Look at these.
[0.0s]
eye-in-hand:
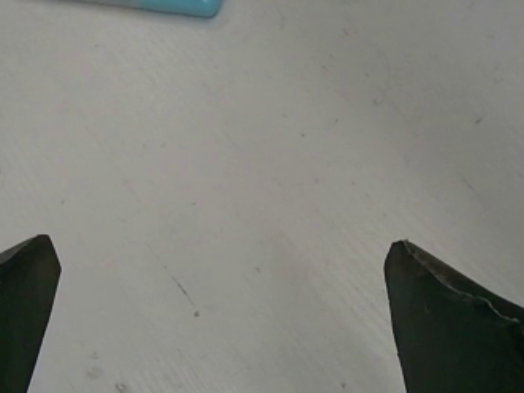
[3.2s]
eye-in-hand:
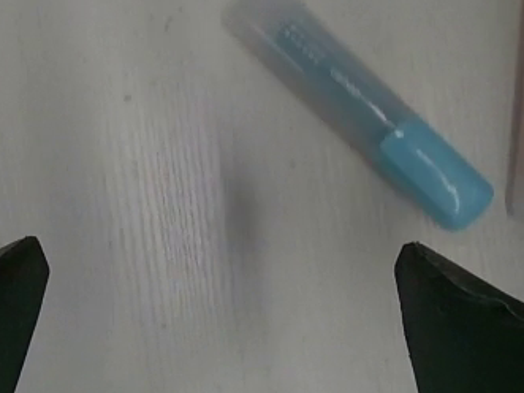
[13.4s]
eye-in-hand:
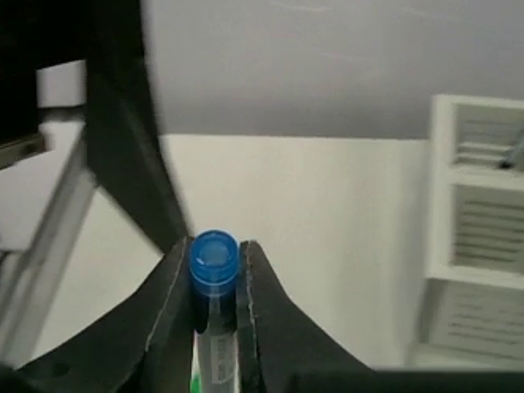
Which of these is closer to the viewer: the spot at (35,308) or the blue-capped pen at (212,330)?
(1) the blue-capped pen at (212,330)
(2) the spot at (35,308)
(1)
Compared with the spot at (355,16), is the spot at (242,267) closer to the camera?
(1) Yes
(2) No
(1)
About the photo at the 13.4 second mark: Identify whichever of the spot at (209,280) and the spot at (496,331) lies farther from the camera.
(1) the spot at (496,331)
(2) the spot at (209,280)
(1)
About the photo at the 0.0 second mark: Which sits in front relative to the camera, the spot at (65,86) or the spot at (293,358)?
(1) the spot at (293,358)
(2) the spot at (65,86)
(1)
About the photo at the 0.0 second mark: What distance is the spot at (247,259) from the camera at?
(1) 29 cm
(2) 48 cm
(1)
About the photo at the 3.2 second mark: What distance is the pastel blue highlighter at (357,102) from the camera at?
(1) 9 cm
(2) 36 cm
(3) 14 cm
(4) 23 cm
(4)
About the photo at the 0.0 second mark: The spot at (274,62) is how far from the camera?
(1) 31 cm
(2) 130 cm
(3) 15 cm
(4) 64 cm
(1)
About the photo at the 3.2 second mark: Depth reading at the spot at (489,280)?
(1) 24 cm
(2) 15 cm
(1)
